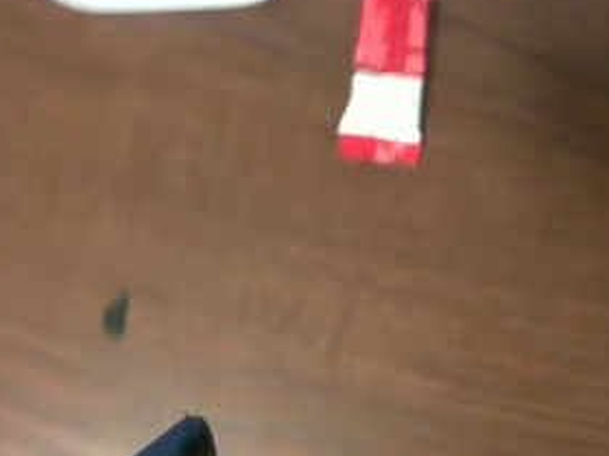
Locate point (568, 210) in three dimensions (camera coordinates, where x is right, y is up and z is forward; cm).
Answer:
(10.9, 0.7, 28.0)

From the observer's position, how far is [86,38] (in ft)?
0.995

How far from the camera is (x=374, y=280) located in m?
0.284

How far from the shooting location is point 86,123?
0.983ft

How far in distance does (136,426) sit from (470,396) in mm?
129

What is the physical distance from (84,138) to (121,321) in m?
0.074

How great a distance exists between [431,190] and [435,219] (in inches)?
0.46

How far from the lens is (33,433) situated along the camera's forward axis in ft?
0.947

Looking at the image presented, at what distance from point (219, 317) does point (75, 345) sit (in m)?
0.055

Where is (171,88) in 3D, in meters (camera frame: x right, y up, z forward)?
(-0.052, 0.057, 0.298)

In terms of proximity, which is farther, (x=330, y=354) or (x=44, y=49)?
(x=44, y=49)

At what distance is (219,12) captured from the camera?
0.984 ft

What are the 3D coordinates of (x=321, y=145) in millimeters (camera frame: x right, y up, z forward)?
(8, 34, 291)

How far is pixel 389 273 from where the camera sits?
0.283 m

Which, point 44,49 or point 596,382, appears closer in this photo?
point 596,382

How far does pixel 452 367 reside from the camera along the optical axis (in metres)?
0.278

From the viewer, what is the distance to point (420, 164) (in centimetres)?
28.7

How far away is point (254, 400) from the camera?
0.283m

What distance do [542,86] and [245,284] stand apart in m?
0.147

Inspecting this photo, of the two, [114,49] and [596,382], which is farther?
[114,49]

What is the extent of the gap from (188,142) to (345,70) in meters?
0.070
